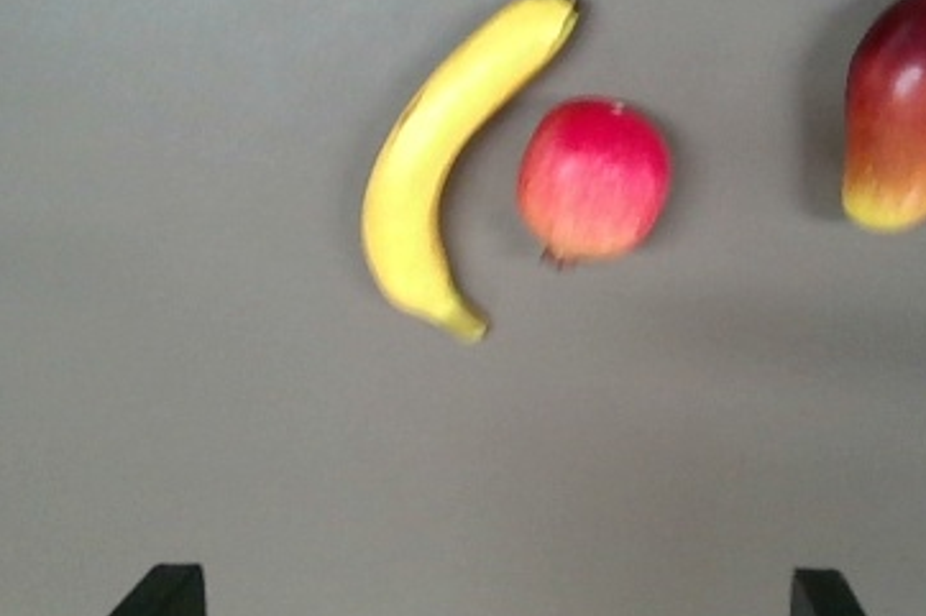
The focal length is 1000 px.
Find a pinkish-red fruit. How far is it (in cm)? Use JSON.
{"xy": [594, 172], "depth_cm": 46.5}
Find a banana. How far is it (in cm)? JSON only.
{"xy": [520, 37], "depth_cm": 48.6}
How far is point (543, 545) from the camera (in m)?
0.580
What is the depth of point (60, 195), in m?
0.551
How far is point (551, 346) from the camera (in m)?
0.555
